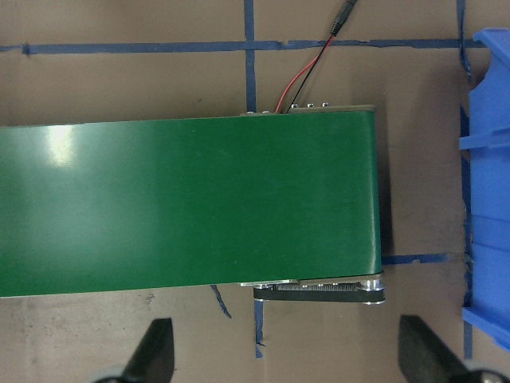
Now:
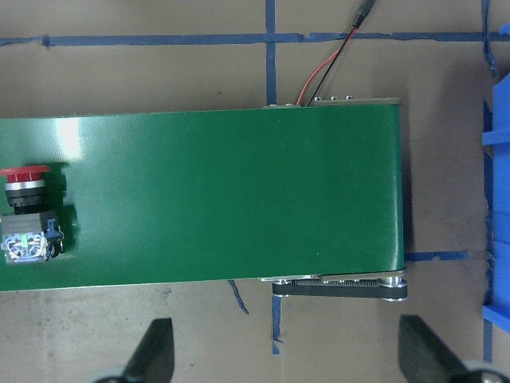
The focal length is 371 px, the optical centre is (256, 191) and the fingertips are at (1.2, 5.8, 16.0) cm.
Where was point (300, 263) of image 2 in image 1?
[280, 268]
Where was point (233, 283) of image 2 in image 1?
[216, 288]
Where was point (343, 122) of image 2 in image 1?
[320, 129]
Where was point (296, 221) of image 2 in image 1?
[276, 226]
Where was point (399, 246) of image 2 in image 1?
[377, 249]
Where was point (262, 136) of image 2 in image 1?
[240, 144]
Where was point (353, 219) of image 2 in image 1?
[331, 224]
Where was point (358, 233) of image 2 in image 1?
[337, 237]
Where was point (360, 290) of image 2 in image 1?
[339, 294]
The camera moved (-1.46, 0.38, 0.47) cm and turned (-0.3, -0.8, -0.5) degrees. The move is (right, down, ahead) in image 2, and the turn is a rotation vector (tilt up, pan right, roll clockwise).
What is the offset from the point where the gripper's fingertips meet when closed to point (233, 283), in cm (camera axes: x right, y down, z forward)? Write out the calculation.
Match in image 1: (216, 288)
Lens distortion: small
Corrected for the turn = (216, 288) rotated by (0.3, 0.8, 0.5) degrees = (220, 285)
Shift in x = 220 - 233 = -13 px
Pixels from centre = 220 - 256 = -36 px
Depth = (focal length × move right - pixels from centre × move ahead) / shift = (371 × (-1.46) - (-36) × 0.47) / (-13) = (-541.66 - (-16.92)) / (-13) = -524.74 / (-13) = 40.4 cm
Right of the camera = (x - centre x) × depth / focal length = (233 - 256) × 40.4 / 371 = -2.5 cm
Down from the camera = (y - centre y) × depth / focal length = (283 - 191) × 40.4 / 371 = 10.0 cm
Offset = (right, down, depth) - fingertips = (-2.5, 10.0, 40.4) - (1.2, 5.8, 16.0) = (-3.7, 4.2, 24.4) cm
Between the fingers? no
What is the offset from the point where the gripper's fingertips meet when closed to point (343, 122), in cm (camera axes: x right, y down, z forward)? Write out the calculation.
Match in image 1: (320, 129)
Lens distortion: small
Corrected for the turn = (320, 129) rotated by (0.3, 0.8, 0.5) degrees = (326, 127)
Shift in x = 326 - 343 = -17 px
Pixels from centre = 326 - 256 = 70 px
Depth = (focal length × move right - pixels from centre × move ahead) / shift = (371 × (-1.46) - 70 × 0.47) / (-17) = (-541.66 - 32.9) / (-17) = -574.56 / (-17) = 33.8 cm
Right of the camera = (x - centre x) × depth / focal length = (343 - 256) × 33.8 / 371 = 7.9 cm
Down from the camera = (y - centre y) × depth / focal length = (122 - 191) × 33.8 / 371 = -6.3 cm
Offset = (right, down, depth) - fingertips = (7.9, -6.3, 33.8) - (1.2, 5.8, 16.0) = (6.7, -12.1, 17.8) cm
Between the fingers? no
